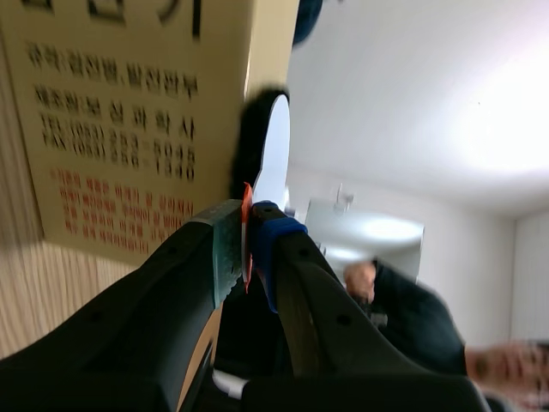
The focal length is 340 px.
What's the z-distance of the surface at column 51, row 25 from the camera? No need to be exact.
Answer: 13 centimeters
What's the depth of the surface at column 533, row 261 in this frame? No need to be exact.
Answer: 211 centimeters
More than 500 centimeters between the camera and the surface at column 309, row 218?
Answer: no
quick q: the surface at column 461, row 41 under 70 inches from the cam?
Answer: yes
